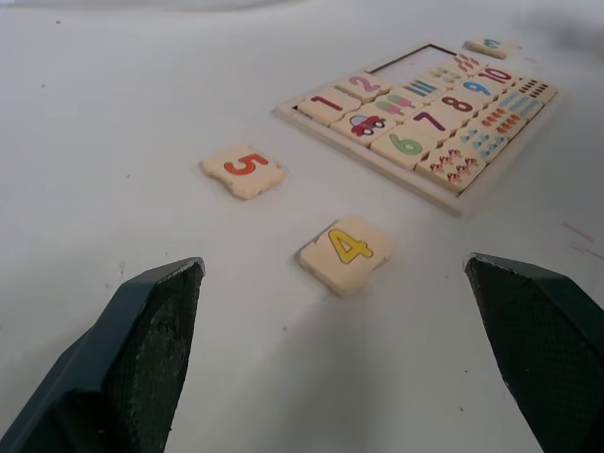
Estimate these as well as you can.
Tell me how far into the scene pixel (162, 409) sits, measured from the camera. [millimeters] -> 73 mm
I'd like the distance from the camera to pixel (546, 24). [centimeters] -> 44.0 cm
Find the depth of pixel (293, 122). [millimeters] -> 240 mm
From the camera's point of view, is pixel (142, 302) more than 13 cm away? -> no
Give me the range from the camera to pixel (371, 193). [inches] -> 7.9 in
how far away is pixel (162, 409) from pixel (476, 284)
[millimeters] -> 77 mm
